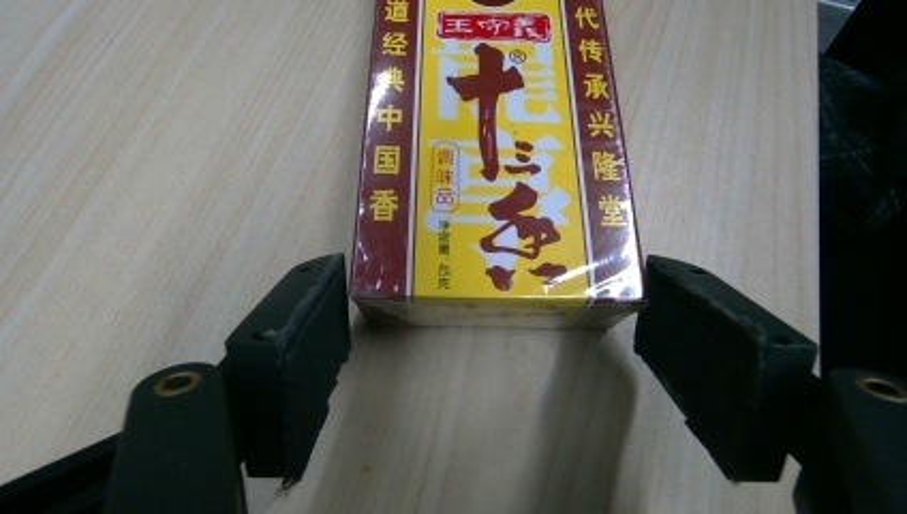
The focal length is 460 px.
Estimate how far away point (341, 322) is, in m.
0.083
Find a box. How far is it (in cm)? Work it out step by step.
Location: (499, 240)
Edges: (362, 163), (625, 163)
Size in the image = 625 - 362 = 263 px
True size: about 5.7 cm
Distance = focal length * true size / size in the image = 460 * 5.7 / 263 = 10.0 cm
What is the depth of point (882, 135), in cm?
20.5
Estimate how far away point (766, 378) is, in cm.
6.3
